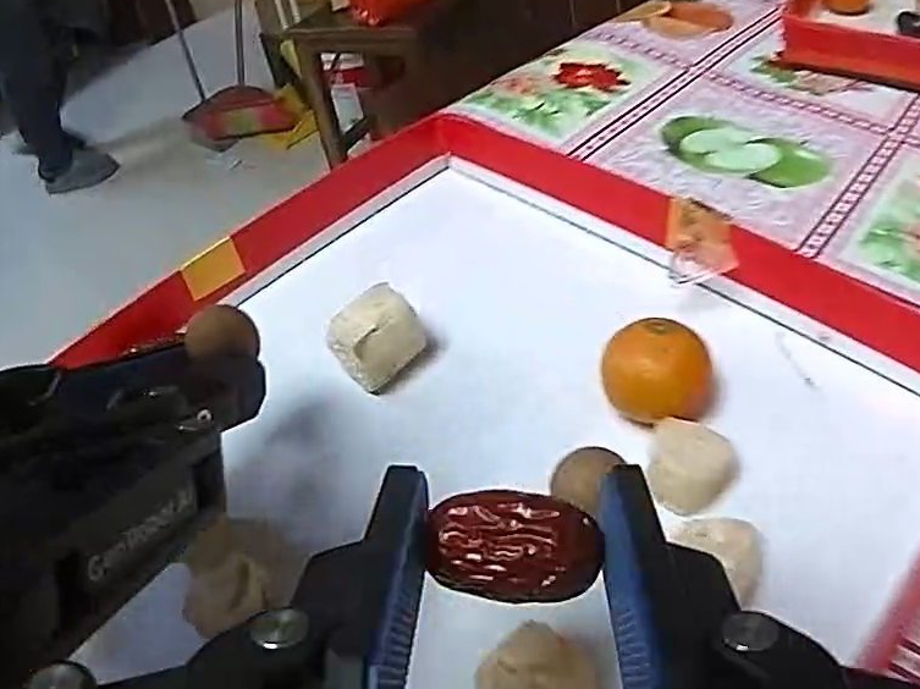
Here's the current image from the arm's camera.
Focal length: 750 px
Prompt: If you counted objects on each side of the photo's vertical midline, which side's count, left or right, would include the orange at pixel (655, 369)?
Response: right

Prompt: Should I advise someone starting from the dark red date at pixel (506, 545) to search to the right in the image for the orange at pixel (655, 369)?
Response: yes

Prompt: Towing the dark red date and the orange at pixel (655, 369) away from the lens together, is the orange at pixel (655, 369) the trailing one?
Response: no

